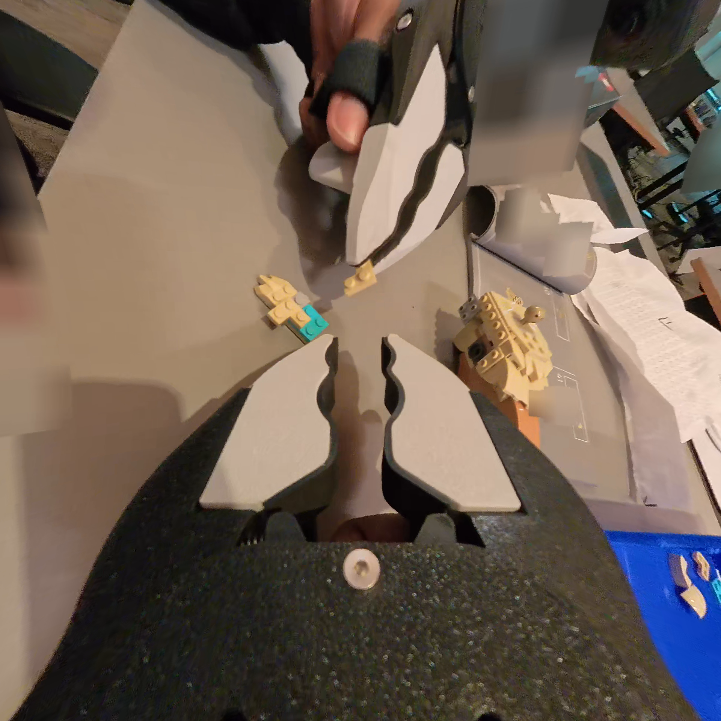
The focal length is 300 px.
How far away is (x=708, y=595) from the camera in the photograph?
254 millimetres

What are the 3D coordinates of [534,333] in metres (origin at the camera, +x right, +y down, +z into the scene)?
(0.104, -0.016, 0.180)

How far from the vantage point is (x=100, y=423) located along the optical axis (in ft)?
0.38

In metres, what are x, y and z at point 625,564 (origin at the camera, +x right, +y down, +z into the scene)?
(0.193, 0.149, 0.220)

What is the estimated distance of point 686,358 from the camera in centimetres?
30.8

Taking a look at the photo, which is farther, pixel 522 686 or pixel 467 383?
pixel 467 383

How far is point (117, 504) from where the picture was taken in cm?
11.0

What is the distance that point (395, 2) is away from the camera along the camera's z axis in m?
0.13

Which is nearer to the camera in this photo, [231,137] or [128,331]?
[128,331]

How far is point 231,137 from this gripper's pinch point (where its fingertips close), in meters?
0.16

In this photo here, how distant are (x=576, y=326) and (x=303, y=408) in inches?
13.19

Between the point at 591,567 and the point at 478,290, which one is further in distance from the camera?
the point at 478,290

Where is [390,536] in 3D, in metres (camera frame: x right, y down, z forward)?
(0.015, 0.087, 0.150)

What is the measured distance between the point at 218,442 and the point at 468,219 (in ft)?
0.97

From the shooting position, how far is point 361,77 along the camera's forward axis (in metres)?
0.13

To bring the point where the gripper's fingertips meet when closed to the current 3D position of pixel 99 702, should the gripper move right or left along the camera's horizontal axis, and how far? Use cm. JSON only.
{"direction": "left", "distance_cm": 3.2}

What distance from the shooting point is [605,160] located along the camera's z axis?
591 millimetres

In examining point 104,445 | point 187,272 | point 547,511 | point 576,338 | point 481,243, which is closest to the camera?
point 547,511

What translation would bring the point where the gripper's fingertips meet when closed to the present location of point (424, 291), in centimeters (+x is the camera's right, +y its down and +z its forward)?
(4.7, -4.2, 8.1)

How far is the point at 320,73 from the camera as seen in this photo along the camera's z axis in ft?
0.58

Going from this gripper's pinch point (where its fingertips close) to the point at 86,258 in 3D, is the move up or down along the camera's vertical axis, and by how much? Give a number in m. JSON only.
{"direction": "up", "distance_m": 0.035}

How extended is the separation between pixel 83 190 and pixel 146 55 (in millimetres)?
111

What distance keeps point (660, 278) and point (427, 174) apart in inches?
16.06

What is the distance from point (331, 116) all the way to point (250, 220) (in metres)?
0.07

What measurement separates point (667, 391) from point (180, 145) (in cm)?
45.2

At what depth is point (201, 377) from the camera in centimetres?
13.7

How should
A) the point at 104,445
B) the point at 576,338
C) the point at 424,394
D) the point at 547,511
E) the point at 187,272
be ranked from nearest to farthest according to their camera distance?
1. the point at 547,511
2. the point at 424,394
3. the point at 104,445
4. the point at 187,272
5. the point at 576,338
